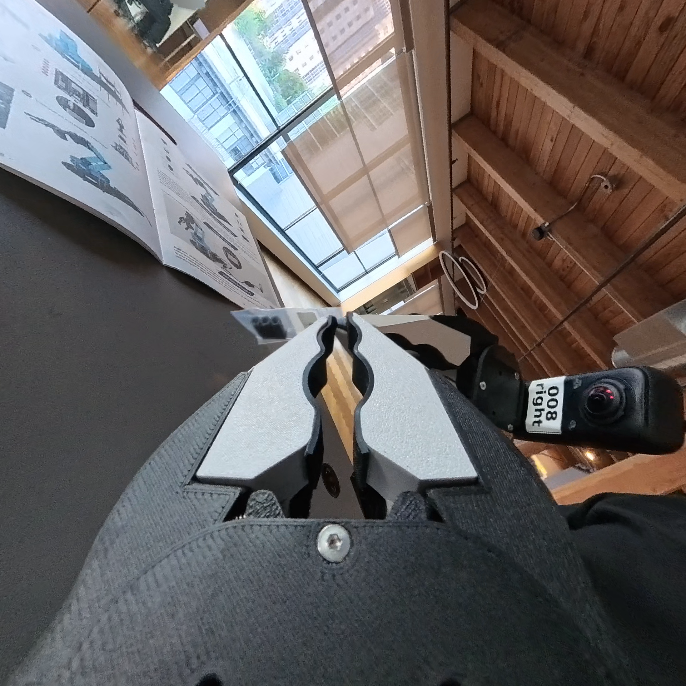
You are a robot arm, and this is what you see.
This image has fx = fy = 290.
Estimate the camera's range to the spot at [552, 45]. 235.9cm.
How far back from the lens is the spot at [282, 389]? 8.8cm.
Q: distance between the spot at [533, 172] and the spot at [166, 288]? 441.8cm.
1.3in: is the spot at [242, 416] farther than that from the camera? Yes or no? Yes.
